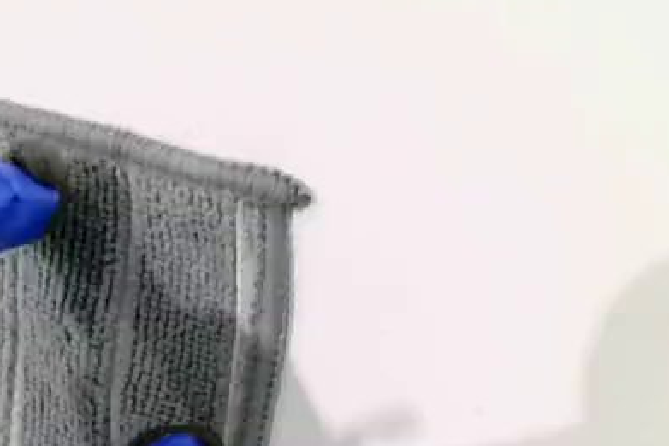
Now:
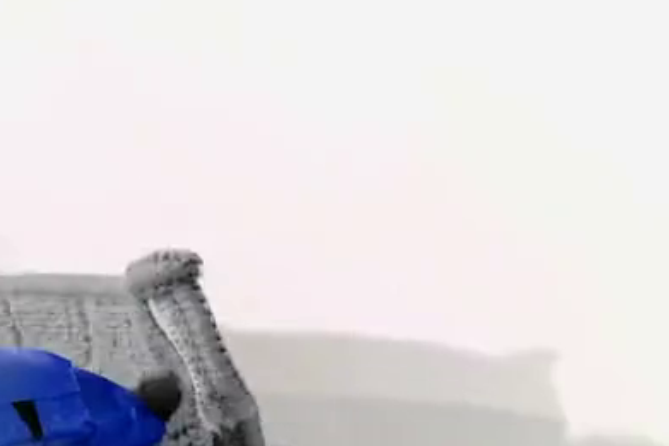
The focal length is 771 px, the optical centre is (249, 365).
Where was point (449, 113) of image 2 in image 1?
out of view
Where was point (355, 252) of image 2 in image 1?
out of view
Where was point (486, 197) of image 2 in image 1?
out of view
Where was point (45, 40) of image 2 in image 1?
out of view
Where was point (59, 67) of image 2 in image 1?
out of view
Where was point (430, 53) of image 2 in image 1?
out of view
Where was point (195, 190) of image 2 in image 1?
out of view
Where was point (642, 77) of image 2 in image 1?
out of view
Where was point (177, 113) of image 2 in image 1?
out of view
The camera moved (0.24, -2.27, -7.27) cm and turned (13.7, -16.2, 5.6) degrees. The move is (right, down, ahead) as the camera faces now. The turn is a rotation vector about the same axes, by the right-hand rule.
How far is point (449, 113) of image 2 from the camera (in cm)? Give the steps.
In image 1: out of view, so can't triangulate
Depth ≈ 19.7 cm
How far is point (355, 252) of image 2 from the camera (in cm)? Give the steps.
In image 1: out of view, so can't triangulate
Depth ≈ 22.0 cm
